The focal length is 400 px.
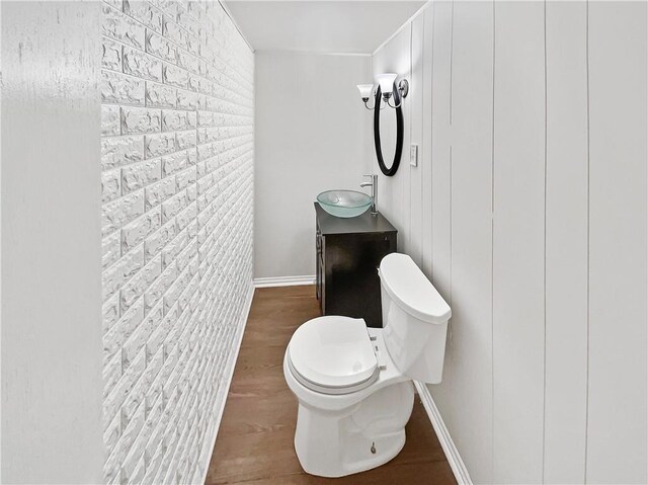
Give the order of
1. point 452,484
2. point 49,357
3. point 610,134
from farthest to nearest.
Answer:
point 452,484 > point 610,134 > point 49,357

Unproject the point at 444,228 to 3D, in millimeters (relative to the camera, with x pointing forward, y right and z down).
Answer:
(1813, 544, -64)

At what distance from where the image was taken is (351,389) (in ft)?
5.30

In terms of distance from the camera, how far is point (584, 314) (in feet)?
3.01

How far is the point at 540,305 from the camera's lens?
1.09 metres

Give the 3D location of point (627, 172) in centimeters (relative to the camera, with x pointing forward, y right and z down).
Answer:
(78, 59, -14)

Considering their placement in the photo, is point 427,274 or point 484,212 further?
point 427,274

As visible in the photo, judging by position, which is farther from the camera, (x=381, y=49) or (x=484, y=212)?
(x=381, y=49)

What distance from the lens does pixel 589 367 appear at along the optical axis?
0.91 metres

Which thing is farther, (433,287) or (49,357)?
(433,287)

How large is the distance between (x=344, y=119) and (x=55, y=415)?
351 centimetres

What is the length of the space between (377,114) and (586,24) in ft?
7.82

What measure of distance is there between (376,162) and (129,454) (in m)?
2.83

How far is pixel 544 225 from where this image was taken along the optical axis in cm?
106

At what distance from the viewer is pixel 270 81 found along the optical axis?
3598 millimetres

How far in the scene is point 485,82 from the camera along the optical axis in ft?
4.47

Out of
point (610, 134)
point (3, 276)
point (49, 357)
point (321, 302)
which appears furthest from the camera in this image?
point (321, 302)

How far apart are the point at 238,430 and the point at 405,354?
93cm

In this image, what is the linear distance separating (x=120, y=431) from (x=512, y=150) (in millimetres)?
1288

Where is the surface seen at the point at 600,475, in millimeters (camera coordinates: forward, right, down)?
(886, 608, 512)

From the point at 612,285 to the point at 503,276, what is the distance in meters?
0.46

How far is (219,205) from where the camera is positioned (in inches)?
81.7

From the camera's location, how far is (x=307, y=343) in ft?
6.08
